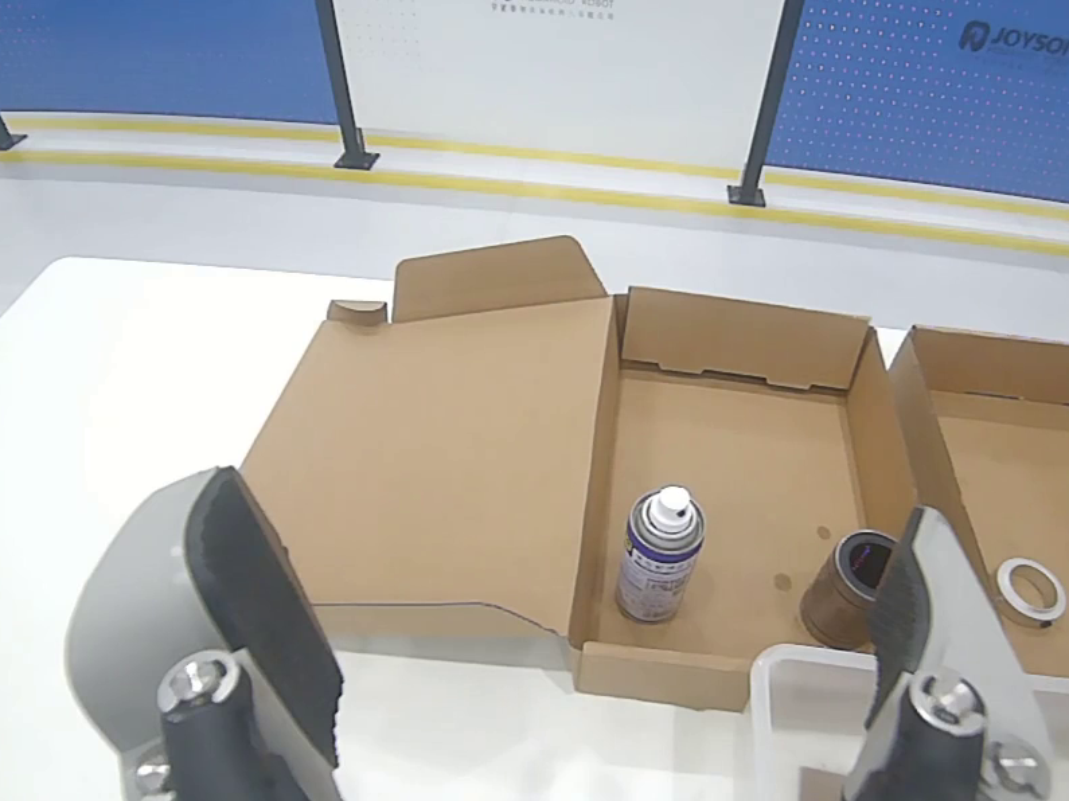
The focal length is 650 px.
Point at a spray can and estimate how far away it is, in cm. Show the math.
Position in the image: (660, 558)
Edges: (624, 548), (695, 560)
Size in pixels = √((695 - 624)² + (560 - 548)²) = 72 px
True size ≈ 4.0 cm
Depth = focal length × true size / size in pixels = 650 × 4.0 / 72 = 36.1 cm
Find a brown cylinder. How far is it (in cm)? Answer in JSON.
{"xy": [849, 586], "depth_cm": 37.4}
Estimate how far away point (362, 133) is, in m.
2.386
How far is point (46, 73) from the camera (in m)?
2.242
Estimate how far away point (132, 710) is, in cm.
8.5
